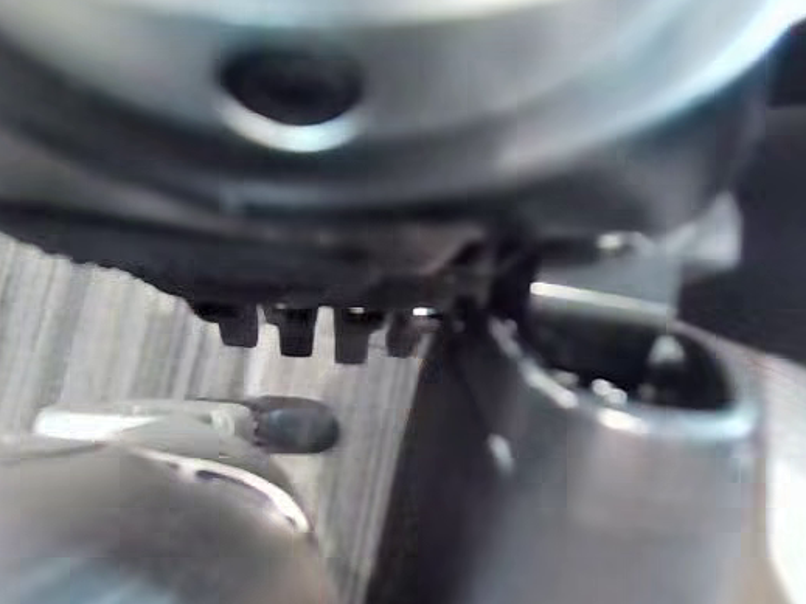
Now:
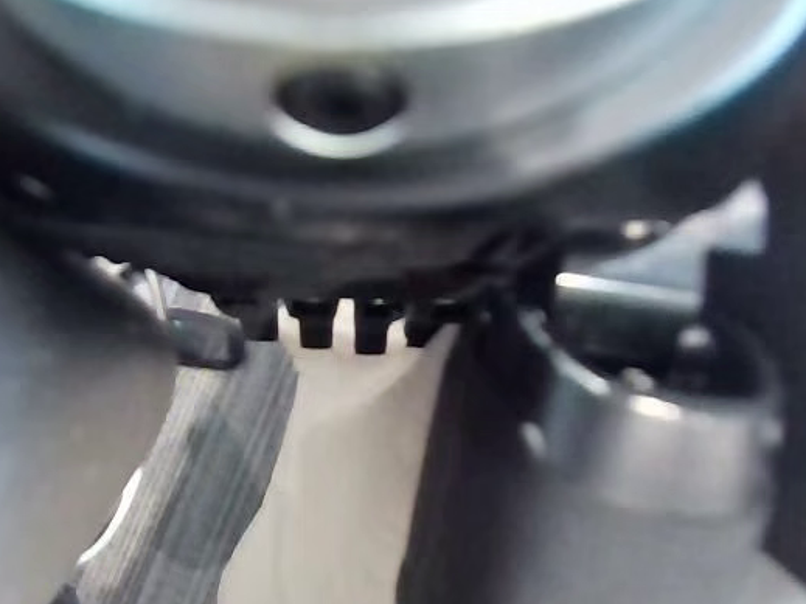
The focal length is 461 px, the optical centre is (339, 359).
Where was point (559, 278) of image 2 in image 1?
moved
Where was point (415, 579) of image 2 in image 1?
on the gripper
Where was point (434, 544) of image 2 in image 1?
on the gripper
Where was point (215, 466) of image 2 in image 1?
[343, 550]
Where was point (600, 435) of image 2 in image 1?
moved
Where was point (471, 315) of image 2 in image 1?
on the gripper
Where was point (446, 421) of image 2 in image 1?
on the gripper
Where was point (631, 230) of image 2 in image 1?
moved
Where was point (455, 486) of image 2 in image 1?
on the gripper
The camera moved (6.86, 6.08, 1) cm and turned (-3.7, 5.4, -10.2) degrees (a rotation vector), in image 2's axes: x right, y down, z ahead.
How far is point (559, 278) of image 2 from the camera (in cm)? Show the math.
Match in image 1: it moved, so can't triangulate
Depth ≈ 5.5 cm
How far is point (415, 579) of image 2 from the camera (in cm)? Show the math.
Match in image 1: it moves with the camera, so can't triangulate
Depth ≈ 6.8 cm
